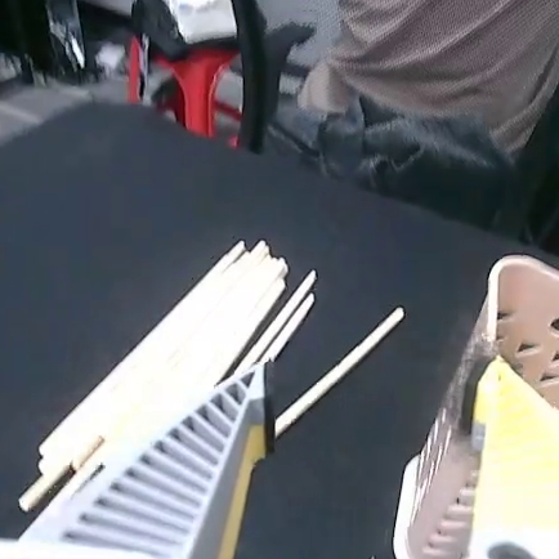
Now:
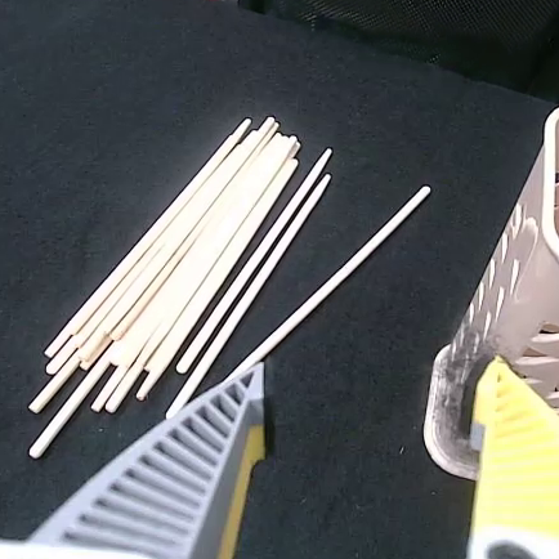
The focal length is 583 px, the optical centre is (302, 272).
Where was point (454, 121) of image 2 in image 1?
[425, 252]
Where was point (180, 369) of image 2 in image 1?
hidden
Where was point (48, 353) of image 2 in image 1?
[41, 450]
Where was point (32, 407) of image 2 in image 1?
[23, 502]
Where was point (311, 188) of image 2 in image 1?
[297, 306]
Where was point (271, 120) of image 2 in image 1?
[262, 243]
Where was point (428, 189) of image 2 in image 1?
[402, 310]
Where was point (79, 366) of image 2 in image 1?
[70, 465]
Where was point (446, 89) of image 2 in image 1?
[419, 224]
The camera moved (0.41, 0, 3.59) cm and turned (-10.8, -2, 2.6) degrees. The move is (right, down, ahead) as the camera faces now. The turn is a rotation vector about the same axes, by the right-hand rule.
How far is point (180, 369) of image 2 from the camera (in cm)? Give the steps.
In image 1: hidden, so can't triangulate
Depth by eye ≈ 30.0 cm
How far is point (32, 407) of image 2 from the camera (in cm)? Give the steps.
In image 1: (23, 502)
Lens distortion: small
Without the rotation = (23, 502) rotated by (10.8, 2, -2.6) degrees = (69, 391)
Disparity in x = 69 − 32 = 37 px
Pixels from centre = 69 − 302 = -233 px
Depth = (focal length × move right − pixels from centre × move ahead) / disparity = (583 × 0.41 − (-233) × 3.59) / 37 = (239.03 − (-836.47)) / 37 = 1075.5 / 37 = 29.1 cm
